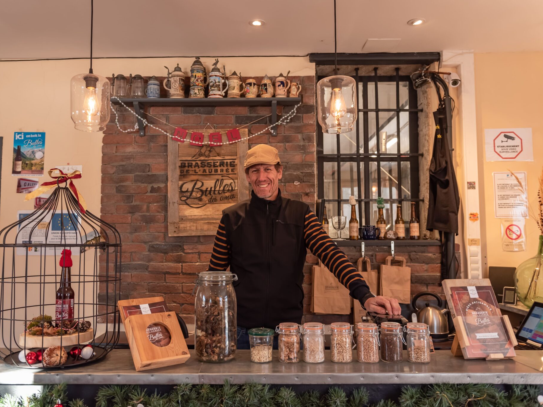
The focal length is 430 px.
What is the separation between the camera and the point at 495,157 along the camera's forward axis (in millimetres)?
3228

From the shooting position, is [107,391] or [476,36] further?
[476,36]

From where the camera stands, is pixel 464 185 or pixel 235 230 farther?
pixel 464 185

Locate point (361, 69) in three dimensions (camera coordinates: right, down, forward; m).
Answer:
(0.74, -1.10, 3.50)

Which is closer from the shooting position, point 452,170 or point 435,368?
point 435,368

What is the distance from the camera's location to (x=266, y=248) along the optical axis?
1.99m

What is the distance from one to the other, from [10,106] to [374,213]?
9.87 ft

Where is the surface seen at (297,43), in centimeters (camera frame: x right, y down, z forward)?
(19, -115, 306)

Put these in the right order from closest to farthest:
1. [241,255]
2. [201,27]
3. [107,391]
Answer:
[107,391], [241,255], [201,27]

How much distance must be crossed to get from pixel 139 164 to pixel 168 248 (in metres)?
0.67

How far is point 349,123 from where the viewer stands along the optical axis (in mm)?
2024

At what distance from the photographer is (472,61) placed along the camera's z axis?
3.24 meters

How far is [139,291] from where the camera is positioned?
3.14 metres

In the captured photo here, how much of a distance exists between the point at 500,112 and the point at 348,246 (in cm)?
155

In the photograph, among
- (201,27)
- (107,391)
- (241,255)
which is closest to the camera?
(107,391)

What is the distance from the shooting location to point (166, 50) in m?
3.16

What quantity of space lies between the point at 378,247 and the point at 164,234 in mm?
1608

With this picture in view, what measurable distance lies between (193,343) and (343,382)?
1187 mm

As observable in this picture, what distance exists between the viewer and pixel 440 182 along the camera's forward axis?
10.3ft

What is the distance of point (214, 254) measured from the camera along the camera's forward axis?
2.07 m

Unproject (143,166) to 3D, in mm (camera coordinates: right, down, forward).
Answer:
(-965, -281, 3211)

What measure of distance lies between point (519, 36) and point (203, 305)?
298cm

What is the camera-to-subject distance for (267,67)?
10.7 feet
